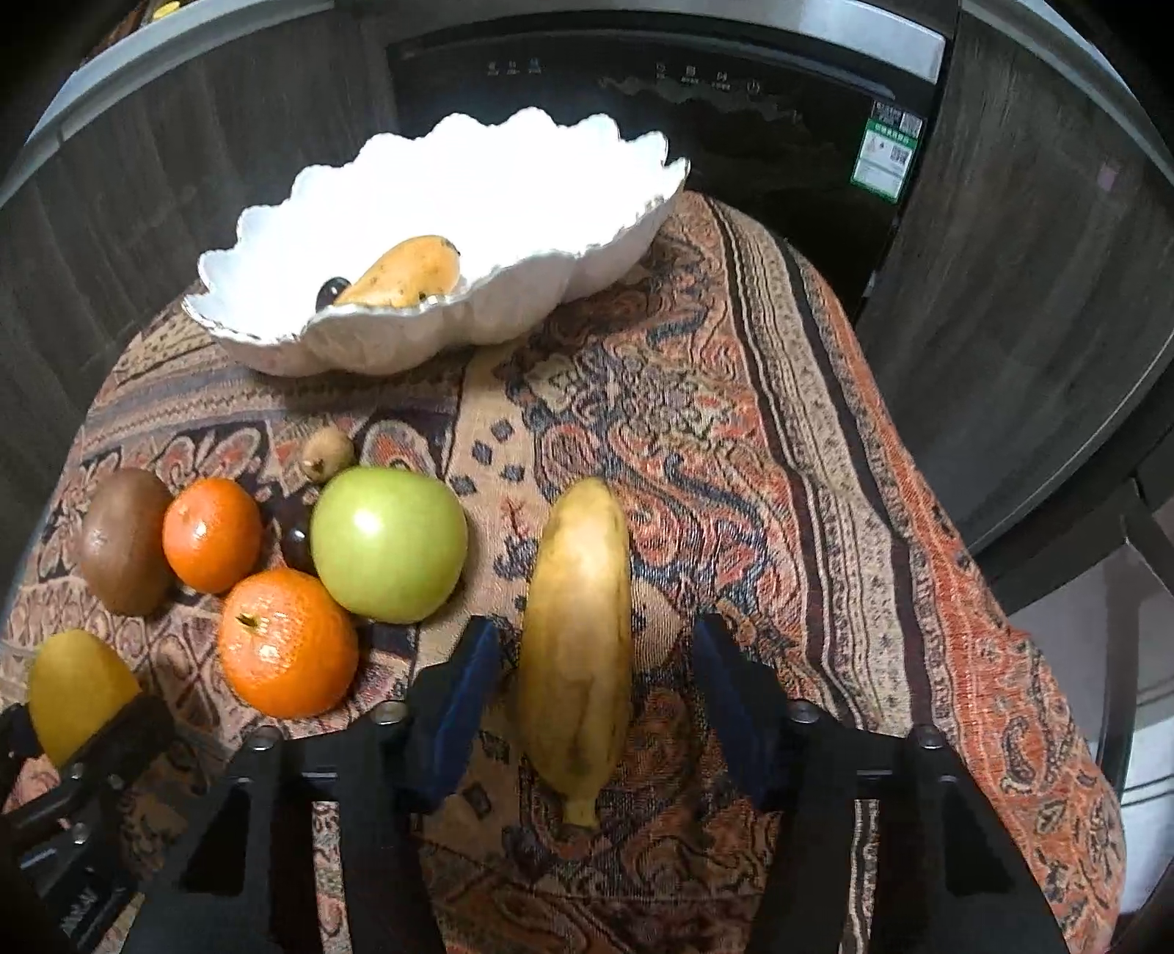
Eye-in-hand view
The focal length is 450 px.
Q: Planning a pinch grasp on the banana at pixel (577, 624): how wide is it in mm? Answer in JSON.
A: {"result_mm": 29}
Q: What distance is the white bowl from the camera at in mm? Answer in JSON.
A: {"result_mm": 254}
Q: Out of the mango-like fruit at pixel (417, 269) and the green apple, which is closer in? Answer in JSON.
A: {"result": "green apple"}
